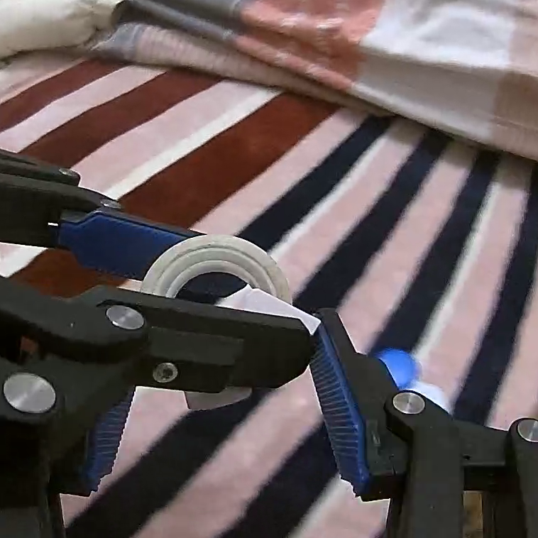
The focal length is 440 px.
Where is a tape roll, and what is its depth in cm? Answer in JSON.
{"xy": [199, 255], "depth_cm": 11.4}
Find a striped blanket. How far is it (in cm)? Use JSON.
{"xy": [223, 530], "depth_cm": 19.2}
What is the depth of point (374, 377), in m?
0.082
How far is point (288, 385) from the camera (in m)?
0.260
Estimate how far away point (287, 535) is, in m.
0.189
